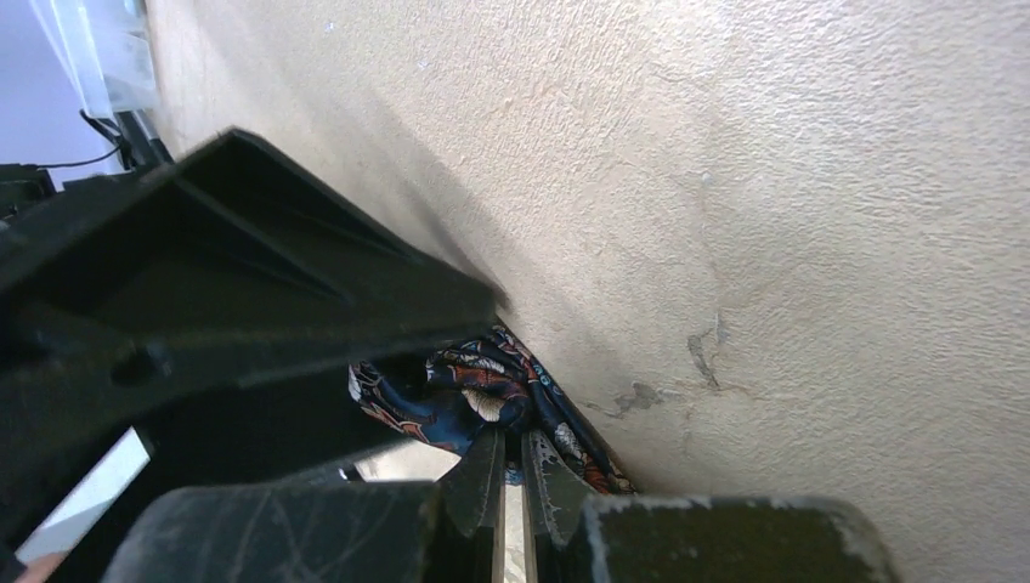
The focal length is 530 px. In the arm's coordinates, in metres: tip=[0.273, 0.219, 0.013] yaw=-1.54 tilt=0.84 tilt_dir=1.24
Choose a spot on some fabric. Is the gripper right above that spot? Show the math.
Fabric: at (470, 388)
Spot straight below the gripper: (543, 410)
Error right in the picture: about -0.020 m
Error up in the picture: about 0.003 m
Picture right, in the arm's axes = (cos(yaw), sin(yaw)) = (cos(-1.54), sin(-1.54)) = (0.031, -1.000)
Picture up, in the arm's axes = (-sin(yaw), cos(yaw)) = (1.000, 0.031)
Move = error right * picture right + error up * picture up = -0.020 * (0.031, -1.000) + 0.003 * (1.000, 0.031) = (0.002, 0.020) m
Goal = tip + move = (0.273, 0.219) + (0.002, 0.020) = (0.275, 0.239) m
Distance to move = sqrt(0.002^2 + 0.020^2) = 0.02010 m
Lined up (within 0.02 m)? 0.02010 >= 0.02, so no
